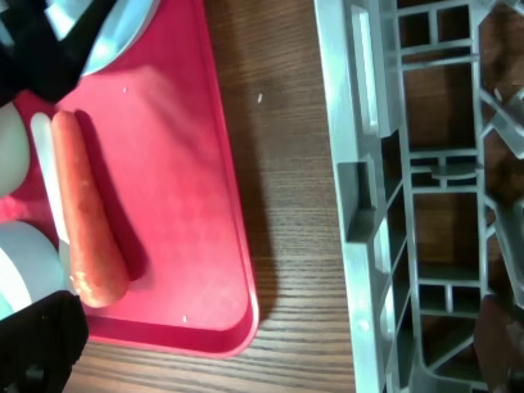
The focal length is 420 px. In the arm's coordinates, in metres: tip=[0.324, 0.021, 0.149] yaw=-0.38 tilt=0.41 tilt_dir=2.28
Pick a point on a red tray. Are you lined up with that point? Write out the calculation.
Red tray: pixel (147, 104)
Where the gripper would land: (334, 223)
Offset right in the picture ≈ -0.159 m
Offset up in the picture ≈ 0.025 m
Picture right, in the arm's axes = (cos(yaw), sin(yaw)) = (cos(-0.38), sin(-0.38)) = (0.929, -0.371)
Picture up, in the arm's axes = (-sin(yaw), cos(yaw)) = (0.371, 0.929)
Move = offset right × picture right + offset up × picture up = -0.159 × (0.929, -0.371) + 0.025 × (0.371, 0.929) = (-0.138, 0.082) m
Target = tip + move = (0.324, 0.021) + (-0.138, 0.082) = (0.186, 0.103) m
Distance to move = √((-0.138)² + 0.082²) = 0.161 m
Lined up (within 0.02 m)? 0.161 ≥ 0.02, so no
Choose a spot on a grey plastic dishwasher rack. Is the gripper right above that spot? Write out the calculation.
Grey plastic dishwasher rack: pixel (378, 162)
Where the gripper would land: (334, 223)
Offset right in the picture ≈ 0.010 m
Offset up in the picture ≈ 0.017 m
Picture right, in the arm's axes = (cos(yaw), sin(yaw)) = (cos(-0.38), sin(-0.38)) = (0.929, -0.371)
Picture up, in the arm's axes = (-sin(yaw), cos(yaw)) = (0.371, 0.929)
Move = offset right × picture right + offset up × picture up = 0.010 × (0.929, -0.371) + 0.017 × (0.371, 0.929) = (0.016, 0.012) m
Target = tip + move = (0.324, 0.021) + (0.016, 0.012) = (0.340, 0.033) m
Distance to move = √(0.016² + 0.012²) = 0.02000 m
Lined up (within 0.02 m)? 0.02000 ≥ 0.02, so no
